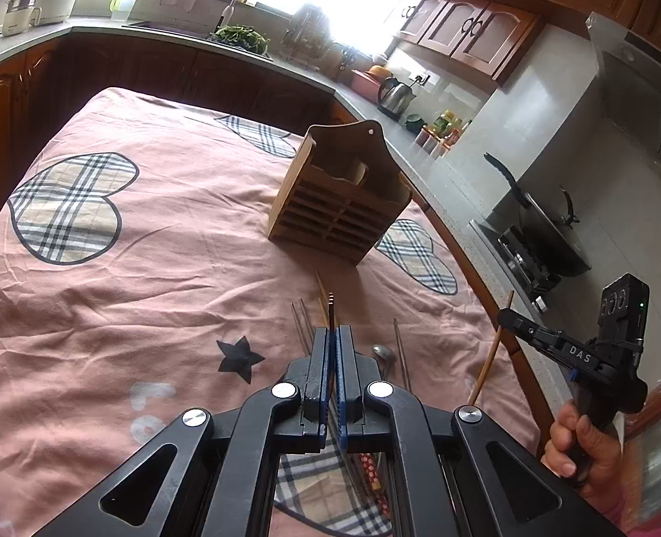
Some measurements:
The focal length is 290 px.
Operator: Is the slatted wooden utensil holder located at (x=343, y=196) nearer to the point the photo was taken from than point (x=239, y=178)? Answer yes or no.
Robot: Yes
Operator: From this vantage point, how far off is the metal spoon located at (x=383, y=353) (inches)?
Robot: 12.8
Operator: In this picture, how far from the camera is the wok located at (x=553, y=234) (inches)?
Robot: 23.7
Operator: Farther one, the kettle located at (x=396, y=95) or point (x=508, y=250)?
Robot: kettle located at (x=396, y=95)
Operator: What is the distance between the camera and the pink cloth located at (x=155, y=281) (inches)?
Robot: 9.5
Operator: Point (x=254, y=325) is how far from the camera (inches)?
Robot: 10.7
